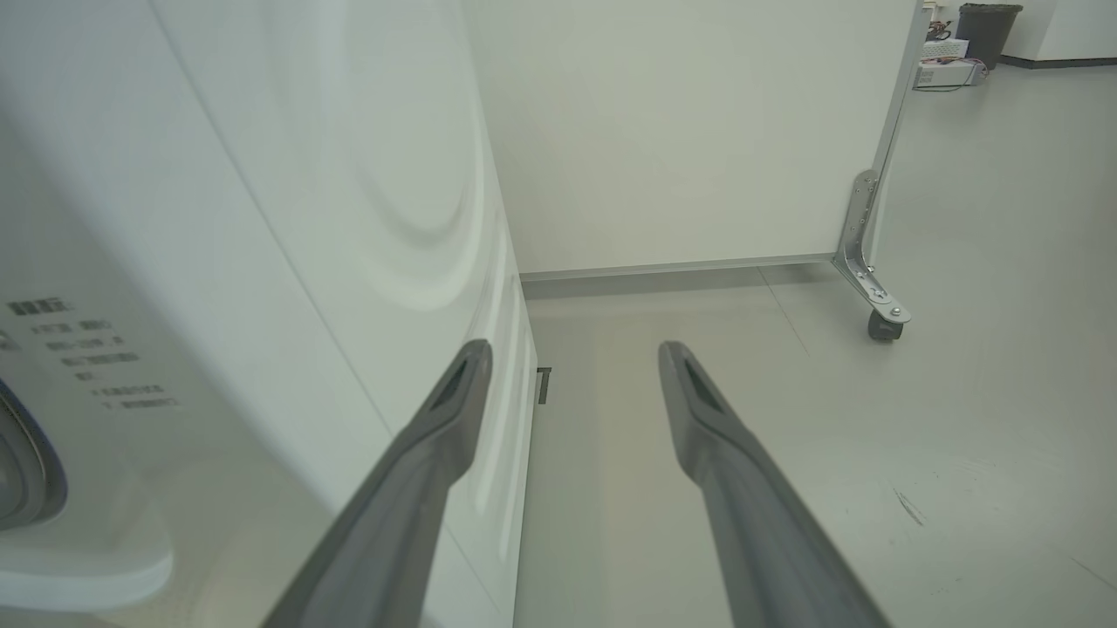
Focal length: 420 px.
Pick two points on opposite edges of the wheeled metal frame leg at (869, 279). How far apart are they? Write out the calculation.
True size ~ 26.3 cm
Edge pixels: (850, 195), (883, 339)
Size in pixels = sqrt((883 - 850)**2 + (339 - 195)**2) = 148 px
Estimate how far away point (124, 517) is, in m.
0.244
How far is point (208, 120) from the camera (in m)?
0.135
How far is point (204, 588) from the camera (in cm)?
24.8
